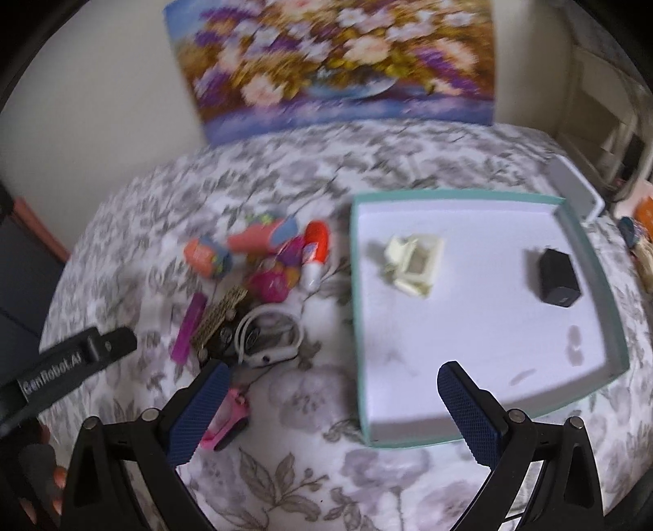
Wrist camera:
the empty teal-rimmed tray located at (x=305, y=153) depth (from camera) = Empty teal-rimmed tray not found
point (x=459, y=373) observed depth = 9 cm
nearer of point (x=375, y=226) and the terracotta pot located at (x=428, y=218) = Not visible
point (x=467, y=286)/point (x=454, y=175) closer to camera = Point (x=467, y=286)
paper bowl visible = False
tray position in the image = (x=469, y=326)
